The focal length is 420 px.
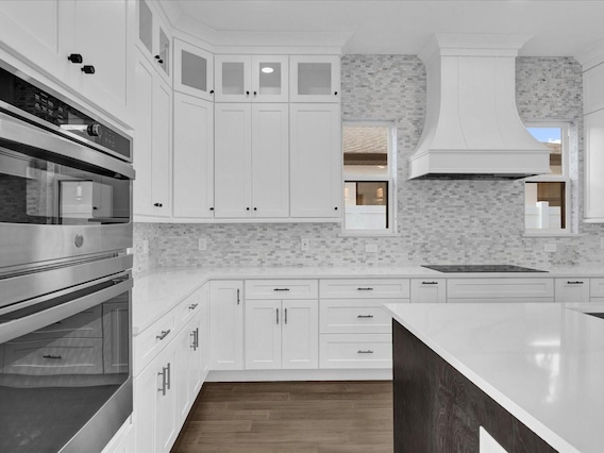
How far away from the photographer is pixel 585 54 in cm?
391

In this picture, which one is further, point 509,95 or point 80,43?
point 509,95

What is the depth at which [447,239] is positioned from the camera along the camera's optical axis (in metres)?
3.94

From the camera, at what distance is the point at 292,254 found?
3.84 metres

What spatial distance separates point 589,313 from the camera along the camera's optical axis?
1806 millimetres

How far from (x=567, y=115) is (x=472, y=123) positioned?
1.16m

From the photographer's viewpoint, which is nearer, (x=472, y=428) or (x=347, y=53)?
(x=472, y=428)

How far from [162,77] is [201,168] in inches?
30.6

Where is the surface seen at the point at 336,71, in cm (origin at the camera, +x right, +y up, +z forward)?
(29, 131, 355)

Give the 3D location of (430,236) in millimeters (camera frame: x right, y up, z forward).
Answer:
(1187, -94, 3934)

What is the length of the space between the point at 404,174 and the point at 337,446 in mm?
2427

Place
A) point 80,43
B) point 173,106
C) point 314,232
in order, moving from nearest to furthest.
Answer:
point 80,43 < point 173,106 < point 314,232

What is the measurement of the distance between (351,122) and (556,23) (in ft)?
5.81

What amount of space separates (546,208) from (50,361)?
4.33 meters

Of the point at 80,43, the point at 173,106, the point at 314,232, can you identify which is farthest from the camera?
the point at 314,232

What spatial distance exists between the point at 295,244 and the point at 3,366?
313 cm

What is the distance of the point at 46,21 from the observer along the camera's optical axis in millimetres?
908

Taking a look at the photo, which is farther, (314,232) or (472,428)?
(314,232)

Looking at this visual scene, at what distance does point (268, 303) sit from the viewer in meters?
3.31

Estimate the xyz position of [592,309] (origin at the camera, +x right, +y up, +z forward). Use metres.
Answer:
(1.24, -0.36, 1.83)

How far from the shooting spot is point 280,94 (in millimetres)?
3507

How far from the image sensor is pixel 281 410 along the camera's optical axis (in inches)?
112

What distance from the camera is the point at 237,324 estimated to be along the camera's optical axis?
3.30m
